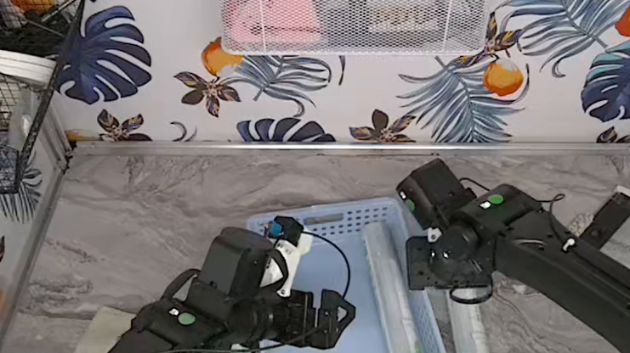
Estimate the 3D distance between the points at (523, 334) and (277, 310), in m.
0.459
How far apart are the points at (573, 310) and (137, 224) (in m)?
0.792
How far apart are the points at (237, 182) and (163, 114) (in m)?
0.212
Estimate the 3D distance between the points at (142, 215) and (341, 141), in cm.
41.8
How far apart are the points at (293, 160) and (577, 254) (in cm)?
72.8
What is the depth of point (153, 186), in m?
1.174
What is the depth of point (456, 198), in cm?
69.9
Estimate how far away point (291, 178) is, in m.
1.193
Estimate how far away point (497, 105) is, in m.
1.216
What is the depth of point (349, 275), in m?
0.658
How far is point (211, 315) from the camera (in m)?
0.641
